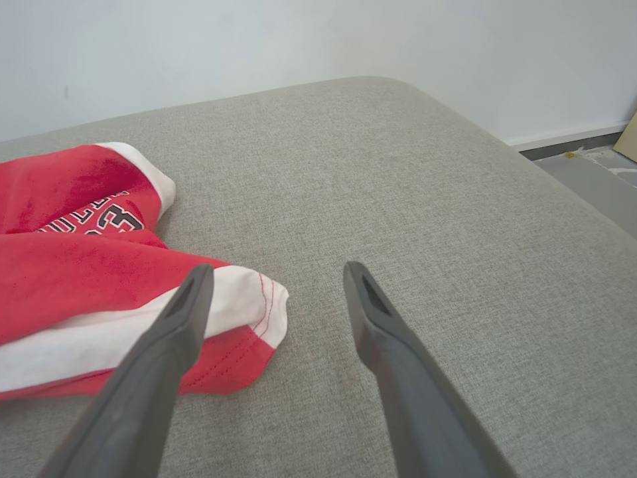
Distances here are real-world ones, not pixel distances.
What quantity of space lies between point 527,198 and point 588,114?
2.730ft

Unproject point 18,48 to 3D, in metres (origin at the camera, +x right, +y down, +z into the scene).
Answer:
(-0.439, -0.282, 0.444)

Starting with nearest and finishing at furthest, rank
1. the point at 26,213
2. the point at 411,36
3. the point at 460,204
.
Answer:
1. the point at 26,213
2. the point at 460,204
3. the point at 411,36

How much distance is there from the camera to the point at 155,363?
0.069 m

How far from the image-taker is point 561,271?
21.6 centimetres

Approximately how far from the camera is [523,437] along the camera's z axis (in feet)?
0.495

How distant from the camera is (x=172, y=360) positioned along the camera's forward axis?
7.4 centimetres

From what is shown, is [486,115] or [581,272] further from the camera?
[486,115]

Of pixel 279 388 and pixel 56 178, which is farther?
pixel 56 178

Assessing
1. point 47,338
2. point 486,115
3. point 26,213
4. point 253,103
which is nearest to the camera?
point 47,338

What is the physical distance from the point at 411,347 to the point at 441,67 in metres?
0.722

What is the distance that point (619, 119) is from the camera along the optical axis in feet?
2.974

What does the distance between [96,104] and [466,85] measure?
698mm

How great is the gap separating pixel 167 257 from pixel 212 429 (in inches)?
3.49

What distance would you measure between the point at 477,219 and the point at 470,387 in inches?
4.90

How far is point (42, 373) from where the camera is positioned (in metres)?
0.129

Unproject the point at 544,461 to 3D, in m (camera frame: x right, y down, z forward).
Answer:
(0.104, 0.102, 0.145)

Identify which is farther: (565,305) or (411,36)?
(411,36)

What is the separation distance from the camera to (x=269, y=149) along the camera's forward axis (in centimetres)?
30.3

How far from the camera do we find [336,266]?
0.208 meters

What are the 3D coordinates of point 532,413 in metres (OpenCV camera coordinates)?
(0.105, 0.086, 0.158)

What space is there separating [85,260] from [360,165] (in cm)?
21.5

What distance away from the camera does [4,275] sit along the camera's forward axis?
139 millimetres
